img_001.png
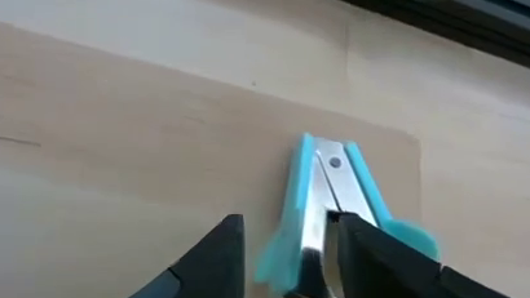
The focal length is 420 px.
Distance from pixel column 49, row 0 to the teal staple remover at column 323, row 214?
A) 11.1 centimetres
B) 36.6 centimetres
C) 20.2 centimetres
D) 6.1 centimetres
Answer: A) 11.1 centimetres
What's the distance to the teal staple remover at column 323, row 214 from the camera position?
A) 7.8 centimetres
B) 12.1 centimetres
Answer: B) 12.1 centimetres
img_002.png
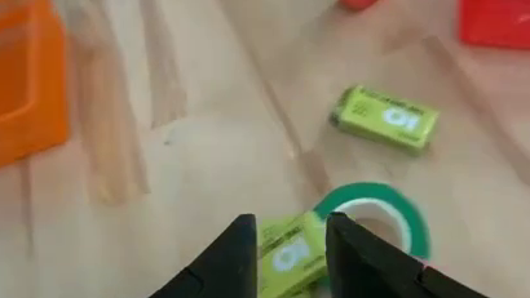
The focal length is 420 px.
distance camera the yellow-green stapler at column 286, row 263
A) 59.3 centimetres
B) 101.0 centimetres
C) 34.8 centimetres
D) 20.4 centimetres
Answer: D) 20.4 centimetres
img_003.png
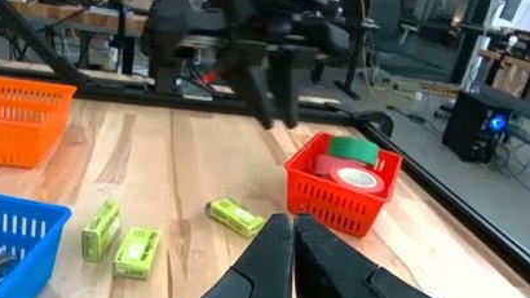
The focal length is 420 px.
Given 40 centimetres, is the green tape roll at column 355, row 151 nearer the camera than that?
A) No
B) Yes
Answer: A) No
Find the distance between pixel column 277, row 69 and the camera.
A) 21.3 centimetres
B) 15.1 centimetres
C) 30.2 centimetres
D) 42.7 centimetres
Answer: D) 42.7 centimetres
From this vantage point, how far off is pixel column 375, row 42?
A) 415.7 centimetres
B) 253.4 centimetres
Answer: A) 415.7 centimetres
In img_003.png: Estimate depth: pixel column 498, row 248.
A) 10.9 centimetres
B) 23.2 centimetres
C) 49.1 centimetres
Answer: C) 49.1 centimetres
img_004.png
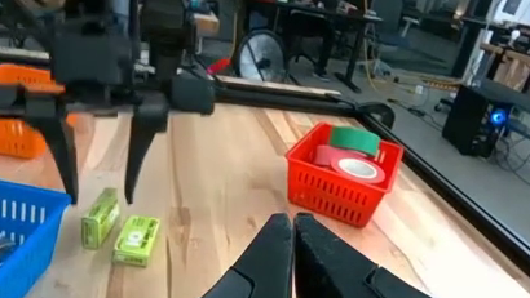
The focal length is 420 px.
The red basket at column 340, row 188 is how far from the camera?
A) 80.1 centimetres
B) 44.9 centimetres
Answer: B) 44.9 centimetres
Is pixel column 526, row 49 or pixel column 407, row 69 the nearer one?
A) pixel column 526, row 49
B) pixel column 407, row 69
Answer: A) pixel column 526, row 49
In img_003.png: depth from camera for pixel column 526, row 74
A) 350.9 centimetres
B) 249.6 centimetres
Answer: A) 350.9 centimetres
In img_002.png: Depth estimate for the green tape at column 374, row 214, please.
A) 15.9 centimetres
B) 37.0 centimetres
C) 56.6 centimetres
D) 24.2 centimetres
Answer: D) 24.2 centimetres
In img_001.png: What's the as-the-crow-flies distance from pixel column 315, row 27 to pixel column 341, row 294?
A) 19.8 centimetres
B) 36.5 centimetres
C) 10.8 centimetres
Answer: C) 10.8 centimetres
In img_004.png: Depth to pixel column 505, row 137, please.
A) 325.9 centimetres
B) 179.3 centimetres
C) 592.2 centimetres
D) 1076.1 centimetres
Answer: A) 325.9 centimetres
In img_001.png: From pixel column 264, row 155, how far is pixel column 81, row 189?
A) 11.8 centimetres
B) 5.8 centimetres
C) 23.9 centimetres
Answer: B) 5.8 centimetres
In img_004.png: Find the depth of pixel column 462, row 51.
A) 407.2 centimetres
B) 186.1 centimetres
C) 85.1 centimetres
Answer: A) 407.2 centimetres
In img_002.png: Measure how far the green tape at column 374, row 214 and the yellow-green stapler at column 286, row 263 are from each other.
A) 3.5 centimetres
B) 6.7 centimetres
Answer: B) 6.7 centimetres
